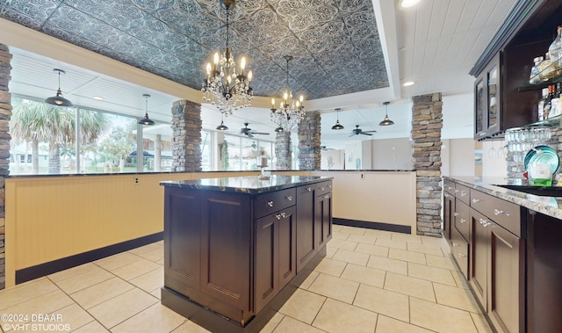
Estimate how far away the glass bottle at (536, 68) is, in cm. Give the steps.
Endpoints: (537, 56), (535, 83)
Physical span ≈ 21.5 cm
Span in pixels = √((537 − 535)² + (83 − 56)²) = 27 px
Focal length ≈ 220 px
Depth = focal length × physical span / span in pixels = 220 × 21.5 / 27 = 175.2 cm
